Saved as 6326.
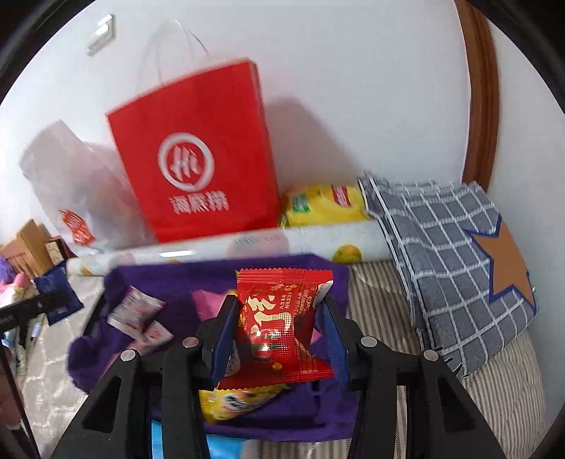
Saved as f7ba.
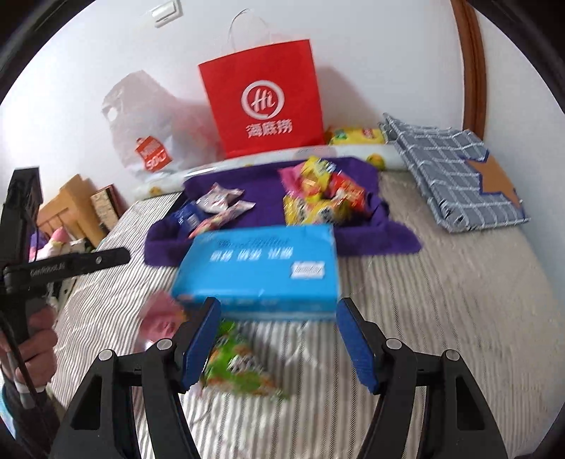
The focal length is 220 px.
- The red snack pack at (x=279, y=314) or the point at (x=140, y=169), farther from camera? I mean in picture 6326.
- the point at (x=140, y=169)
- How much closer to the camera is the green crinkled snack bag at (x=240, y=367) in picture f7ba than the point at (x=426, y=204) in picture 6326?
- 14.0 centimeters
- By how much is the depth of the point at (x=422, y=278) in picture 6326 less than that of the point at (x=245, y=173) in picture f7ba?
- 21.6 centimeters
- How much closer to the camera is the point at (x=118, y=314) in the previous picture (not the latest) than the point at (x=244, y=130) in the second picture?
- 18.6 centimeters
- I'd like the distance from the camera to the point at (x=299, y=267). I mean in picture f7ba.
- 18.0 centimeters
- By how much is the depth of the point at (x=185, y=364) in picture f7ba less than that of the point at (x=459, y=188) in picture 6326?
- 21.6 centimeters
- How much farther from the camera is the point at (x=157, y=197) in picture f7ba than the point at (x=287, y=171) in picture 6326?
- 8.1 centimeters
